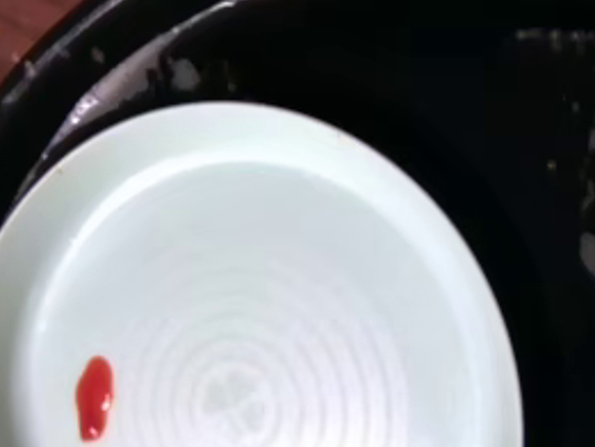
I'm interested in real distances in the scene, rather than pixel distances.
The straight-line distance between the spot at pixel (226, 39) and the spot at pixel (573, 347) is 14.2 cm.
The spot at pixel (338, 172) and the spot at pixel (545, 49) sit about 6.8 cm from each other.
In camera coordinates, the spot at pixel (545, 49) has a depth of 20.4 cm.
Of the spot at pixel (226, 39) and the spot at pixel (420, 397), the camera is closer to the spot at pixel (420, 397).
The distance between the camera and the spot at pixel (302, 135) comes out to 22.0 cm.
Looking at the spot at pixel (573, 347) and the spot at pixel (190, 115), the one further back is the spot at pixel (190, 115).
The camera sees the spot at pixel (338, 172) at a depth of 21.8 cm.
